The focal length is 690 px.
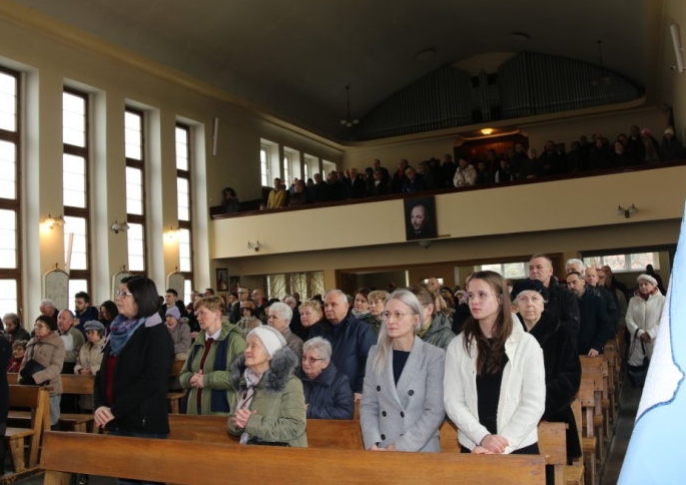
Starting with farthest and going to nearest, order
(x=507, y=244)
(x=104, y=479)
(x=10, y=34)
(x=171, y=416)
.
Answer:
(x=507, y=244) > (x=10, y=34) > (x=104, y=479) > (x=171, y=416)

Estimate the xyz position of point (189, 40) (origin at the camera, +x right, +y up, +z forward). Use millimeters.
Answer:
(-2957, 3896, 13288)

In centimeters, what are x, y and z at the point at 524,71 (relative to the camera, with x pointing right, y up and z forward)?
(493, 464, 1863)

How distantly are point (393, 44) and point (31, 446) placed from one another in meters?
14.0

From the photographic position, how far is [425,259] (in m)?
14.5

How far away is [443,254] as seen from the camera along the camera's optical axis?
14292 mm

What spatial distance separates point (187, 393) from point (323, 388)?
1.81 metres

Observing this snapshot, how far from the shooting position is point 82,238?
40.5 ft

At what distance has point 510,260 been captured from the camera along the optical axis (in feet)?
45.7

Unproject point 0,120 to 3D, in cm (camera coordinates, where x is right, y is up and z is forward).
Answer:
(-552, 196, 1111)

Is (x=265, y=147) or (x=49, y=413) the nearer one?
(x=49, y=413)

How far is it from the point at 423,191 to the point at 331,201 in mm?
2017

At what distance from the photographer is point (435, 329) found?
475 centimetres

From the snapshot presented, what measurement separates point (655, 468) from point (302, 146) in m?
18.0

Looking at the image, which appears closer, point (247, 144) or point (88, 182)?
point (88, 182)

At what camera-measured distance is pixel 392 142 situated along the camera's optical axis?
19.9 m

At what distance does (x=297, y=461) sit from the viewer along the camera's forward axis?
2.64 m

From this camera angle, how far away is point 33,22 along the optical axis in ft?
36.0

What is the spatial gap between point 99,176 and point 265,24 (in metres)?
4.55

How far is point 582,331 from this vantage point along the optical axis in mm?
5903

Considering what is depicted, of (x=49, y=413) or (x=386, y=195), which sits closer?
(x=49, y=413)

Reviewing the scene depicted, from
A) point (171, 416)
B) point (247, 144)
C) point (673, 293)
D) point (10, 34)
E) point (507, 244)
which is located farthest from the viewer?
point (247, 144)

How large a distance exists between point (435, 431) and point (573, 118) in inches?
660
